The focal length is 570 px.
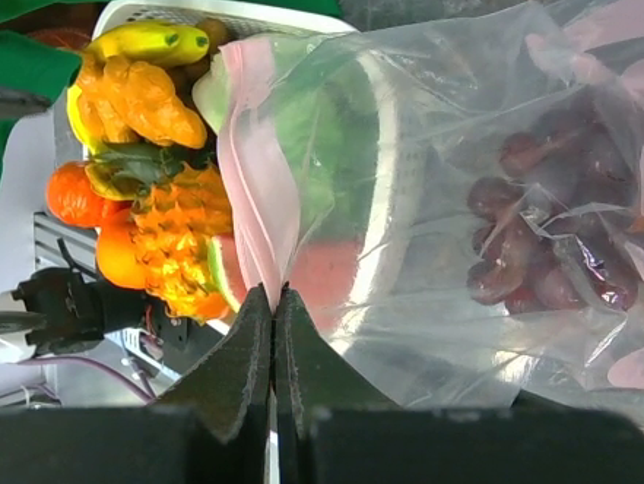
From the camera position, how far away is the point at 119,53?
398 mm

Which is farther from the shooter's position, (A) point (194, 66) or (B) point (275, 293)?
(A) point (194, 66)

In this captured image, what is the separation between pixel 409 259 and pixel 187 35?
0.221 m

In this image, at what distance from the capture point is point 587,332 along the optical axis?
362mm

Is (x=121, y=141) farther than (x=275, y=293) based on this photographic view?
Yes

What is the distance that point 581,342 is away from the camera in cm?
36.5

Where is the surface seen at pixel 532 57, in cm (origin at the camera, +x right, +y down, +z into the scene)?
(13.1, -11.5, 36.0)

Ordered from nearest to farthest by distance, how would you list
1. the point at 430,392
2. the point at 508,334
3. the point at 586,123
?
the point at 586,123
the point at 508,334
the point at 430,392

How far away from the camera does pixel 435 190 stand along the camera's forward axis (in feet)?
1.255

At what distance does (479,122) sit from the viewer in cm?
37.0

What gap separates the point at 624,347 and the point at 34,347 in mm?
499

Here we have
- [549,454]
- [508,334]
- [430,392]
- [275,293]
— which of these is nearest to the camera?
[549,454]

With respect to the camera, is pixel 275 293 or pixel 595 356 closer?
pixel 275 293

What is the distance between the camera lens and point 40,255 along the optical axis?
87.7 cm

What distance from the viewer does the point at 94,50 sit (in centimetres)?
41.3

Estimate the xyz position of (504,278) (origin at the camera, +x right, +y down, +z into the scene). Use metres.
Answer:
(0.117, 0.023, 0.377)

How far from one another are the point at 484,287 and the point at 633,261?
8.7 centimetres

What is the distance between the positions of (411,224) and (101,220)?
0.274 meters

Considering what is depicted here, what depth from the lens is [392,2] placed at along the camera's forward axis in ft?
1.327

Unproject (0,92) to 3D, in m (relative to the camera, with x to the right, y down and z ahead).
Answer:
(-0.108, -0.050, 0.182)

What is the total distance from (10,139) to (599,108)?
0.790 metres

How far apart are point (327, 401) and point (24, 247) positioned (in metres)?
0.924

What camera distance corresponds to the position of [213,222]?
0.378 m
